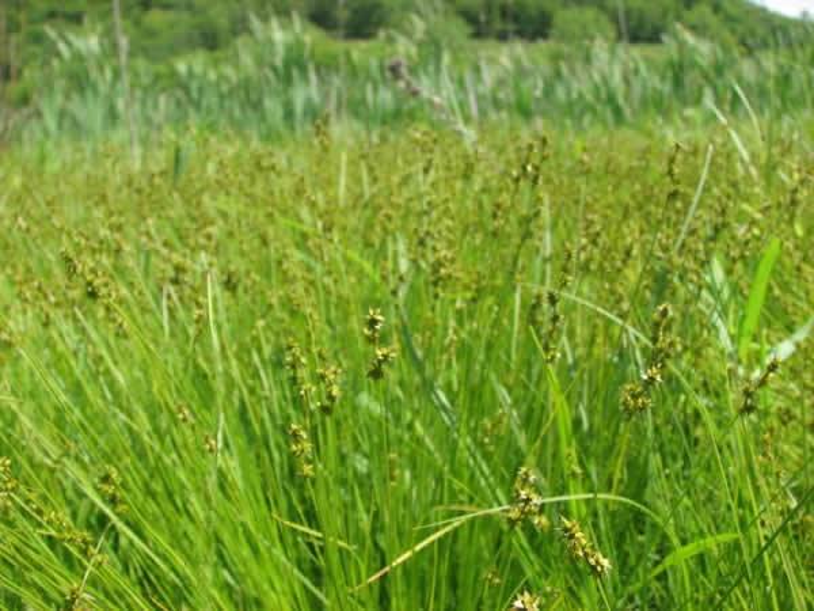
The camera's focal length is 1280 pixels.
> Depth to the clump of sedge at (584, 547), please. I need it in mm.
550 millimeters
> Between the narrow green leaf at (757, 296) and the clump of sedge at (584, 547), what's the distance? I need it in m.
0.332 meters
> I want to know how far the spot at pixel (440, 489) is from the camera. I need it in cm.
81.2 centimeters
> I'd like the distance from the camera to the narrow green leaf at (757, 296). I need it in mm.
825 millimeters
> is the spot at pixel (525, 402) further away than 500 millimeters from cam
yes
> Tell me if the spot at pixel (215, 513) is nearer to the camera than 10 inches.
no
